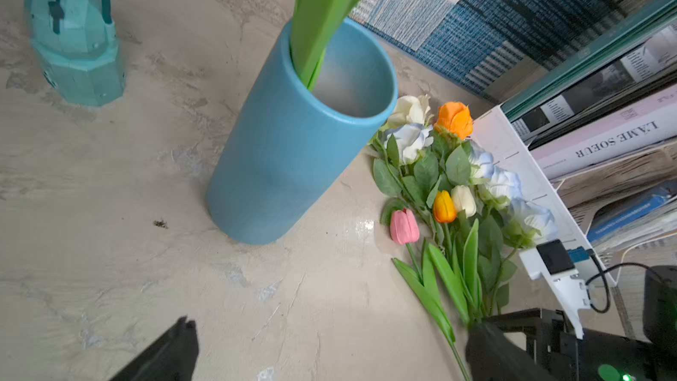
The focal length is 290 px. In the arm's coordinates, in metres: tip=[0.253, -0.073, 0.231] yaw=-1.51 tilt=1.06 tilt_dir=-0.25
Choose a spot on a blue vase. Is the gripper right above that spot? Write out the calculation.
Blue vase: at (301, 134)
Going straight down, the gripper lands at: (223, 342)
Gap right in the picture ~ -0.009 m, ignoring height (the point only appears right of the landing spot because of the viewpoint)
Gap up in the picture ~ 0.088 m
Picture right, in the arm's axes = (cos(yaw), sin(yaw)) = (cos(-1.51), sin(-1.51)) = (0.061, -0.998)
Picture up, in the arm's axes = (-sin(yaw), cos(yaw)) = (0.998, 0.061)
Move = gap right * picture right + gap up * picture up = -0.009 * (0.061, -0.998) + 0.088 * (0.998, 0.061) = (0.087, 0.014) m
New position = tip + move = (0.253, -0.073) + (0.087, 0.014) = (0.340, -0.059) m
Distance to move = sqrt(0.087**2 + 0.014**2) = 0.088 m
Lined up (within 0.02 m)? 0.088 >= 0.02, so no
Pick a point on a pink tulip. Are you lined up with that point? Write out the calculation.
Pink tulip: at (404, 230)
Going straight down, the gripper lands at: (223, 342)
Gap right in the picture ~ 0.198 m
Gap up in the picture ~ 0.118 m
Picture right, in the arm's axes = (cos(yaw), sin(yaw)) = (cos(-1.51), sin(-1.51)) = (0.061, -0.998)
Picture up, in the arm's axes = (-sin(yaw), cos(yaw)) = (0.998, 0.061)
Move = gap right * picture right + gap up * picture up = 0.198 * (0.061, -0.998) + 0.118 * (0.998, 0.061) = (0.130, -0.190) m
New position = tip + move = (0.253, -0.073) + (0.130, -0.190) = (0.383, -0.263) m
Distance to move = sqrt(0.130**2 + (-0.190)**2) = 0.230 m
Lined up (within 0.02 m)? 0.230 >= 0.02, so no
